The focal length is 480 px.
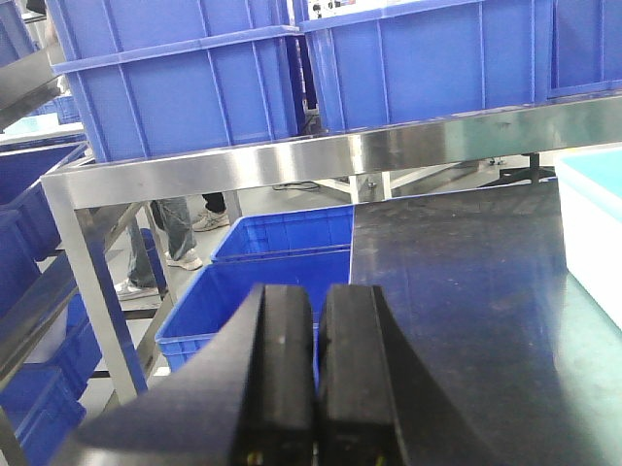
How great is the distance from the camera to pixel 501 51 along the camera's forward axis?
0.664 metres

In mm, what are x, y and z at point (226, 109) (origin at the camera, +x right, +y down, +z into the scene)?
(-107, -148, 705)

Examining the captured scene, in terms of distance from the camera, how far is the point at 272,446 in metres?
0.078

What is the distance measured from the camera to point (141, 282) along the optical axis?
2.150 m

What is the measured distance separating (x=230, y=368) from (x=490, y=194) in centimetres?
62.1

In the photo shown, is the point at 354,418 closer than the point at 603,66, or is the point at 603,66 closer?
the point at 354,418

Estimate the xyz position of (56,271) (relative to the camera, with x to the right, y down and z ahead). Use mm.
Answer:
(-542, 137, 1079)

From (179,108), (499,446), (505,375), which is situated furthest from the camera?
(179,108)

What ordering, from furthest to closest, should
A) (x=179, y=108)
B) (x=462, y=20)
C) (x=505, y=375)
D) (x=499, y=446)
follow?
(x=179, y=108)
(x=462, y=20)
(x=505, y=375)
(x=499, y=446)

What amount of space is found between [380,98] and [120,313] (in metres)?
0.549

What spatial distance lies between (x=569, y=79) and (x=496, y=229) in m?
0.382

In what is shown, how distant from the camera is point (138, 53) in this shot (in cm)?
67.6

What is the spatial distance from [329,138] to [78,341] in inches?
39.23

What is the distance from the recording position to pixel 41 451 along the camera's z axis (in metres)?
1.069

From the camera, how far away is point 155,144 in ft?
2.407

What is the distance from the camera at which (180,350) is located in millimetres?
885

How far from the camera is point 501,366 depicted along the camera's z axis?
33.3cm

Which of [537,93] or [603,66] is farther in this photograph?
[603,66]

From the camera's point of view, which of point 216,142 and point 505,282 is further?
point 216,142

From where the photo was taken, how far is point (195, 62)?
2.256 feet

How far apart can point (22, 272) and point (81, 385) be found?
1.268 ft

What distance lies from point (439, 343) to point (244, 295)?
87.4 cm

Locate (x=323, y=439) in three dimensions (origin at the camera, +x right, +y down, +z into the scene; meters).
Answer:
(0.004, 0.038, 0.080)
